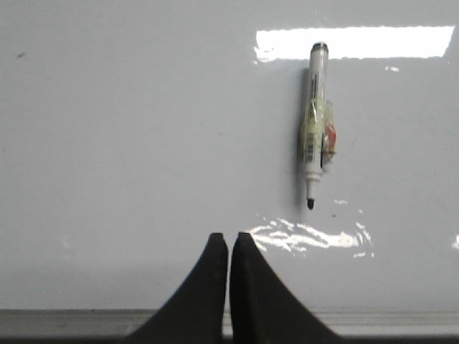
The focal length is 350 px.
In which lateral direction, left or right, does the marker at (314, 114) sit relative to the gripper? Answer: The marker at (314, 114)? right.
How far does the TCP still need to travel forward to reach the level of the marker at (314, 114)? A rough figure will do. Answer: Approx. 17 cm.
